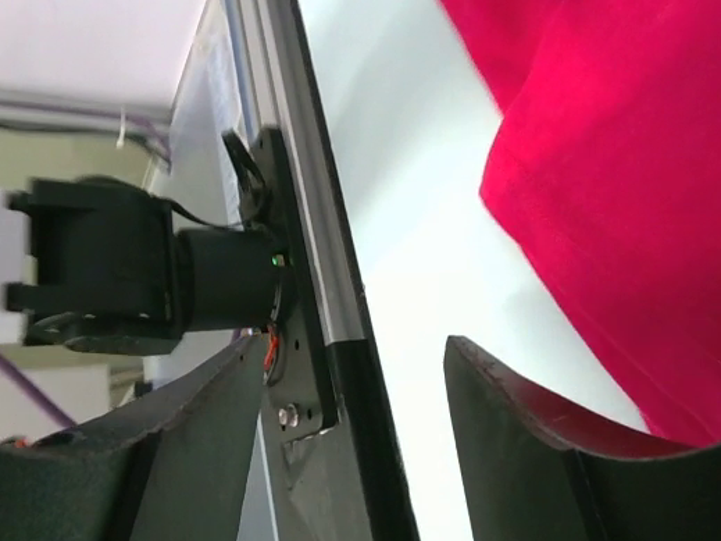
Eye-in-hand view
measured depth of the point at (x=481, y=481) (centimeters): 11.0
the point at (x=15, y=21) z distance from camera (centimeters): 46.8
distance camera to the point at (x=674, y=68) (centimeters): 13.6
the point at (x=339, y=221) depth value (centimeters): 29.3
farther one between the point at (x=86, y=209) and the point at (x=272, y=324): point at (x=272, y=324)
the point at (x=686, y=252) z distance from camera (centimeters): 13.7
